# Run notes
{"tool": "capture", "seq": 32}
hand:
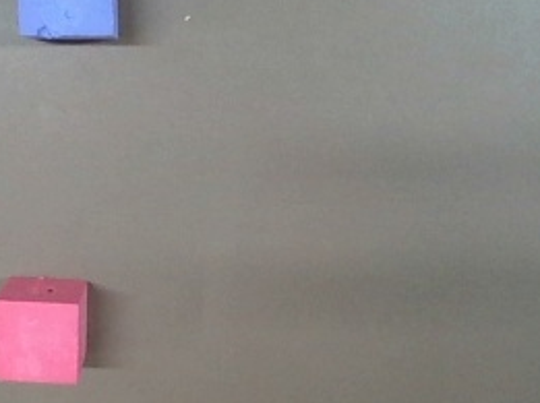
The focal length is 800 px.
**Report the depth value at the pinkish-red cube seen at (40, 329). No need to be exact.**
53 centimetres

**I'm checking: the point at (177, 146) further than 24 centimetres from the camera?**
yes

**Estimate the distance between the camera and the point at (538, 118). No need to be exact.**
61 centimetres

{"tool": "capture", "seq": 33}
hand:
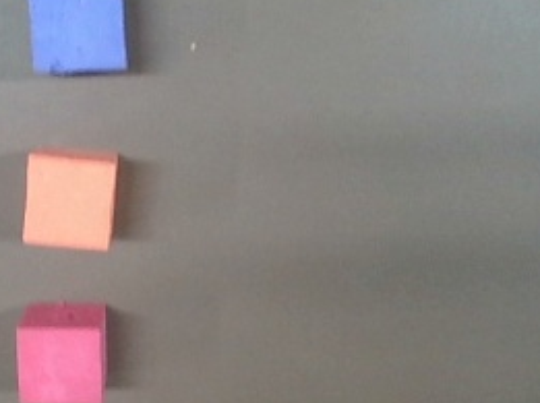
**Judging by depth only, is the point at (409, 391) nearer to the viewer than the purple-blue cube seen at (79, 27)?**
no

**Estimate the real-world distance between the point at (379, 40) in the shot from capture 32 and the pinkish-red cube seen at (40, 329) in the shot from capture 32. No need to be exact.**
31 centimetres

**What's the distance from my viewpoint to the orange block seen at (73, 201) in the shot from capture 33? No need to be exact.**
54 centimetres

